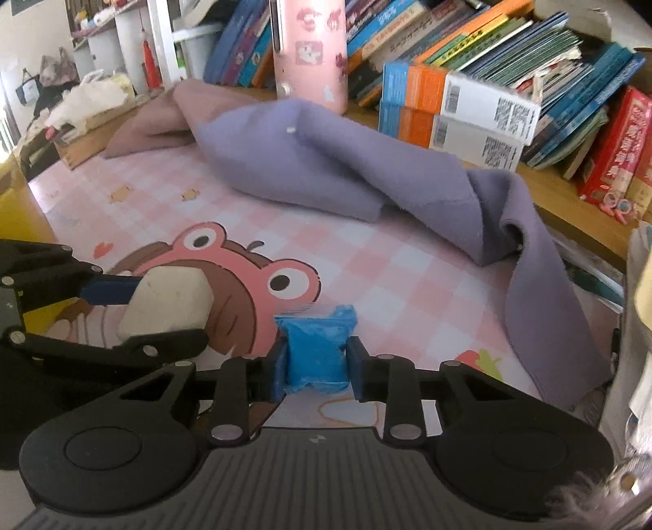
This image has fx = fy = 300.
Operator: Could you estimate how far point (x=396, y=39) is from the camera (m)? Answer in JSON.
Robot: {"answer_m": 0.258}
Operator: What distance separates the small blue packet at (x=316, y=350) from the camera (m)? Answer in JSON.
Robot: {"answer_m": 0.135}
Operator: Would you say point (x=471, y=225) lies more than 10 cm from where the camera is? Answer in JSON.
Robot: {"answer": true}
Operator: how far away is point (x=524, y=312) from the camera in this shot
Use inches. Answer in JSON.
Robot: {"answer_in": 6.6}
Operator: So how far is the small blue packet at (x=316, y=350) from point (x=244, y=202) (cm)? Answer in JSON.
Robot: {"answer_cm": 19.0}
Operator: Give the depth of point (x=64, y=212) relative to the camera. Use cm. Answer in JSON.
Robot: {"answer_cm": 30.5}
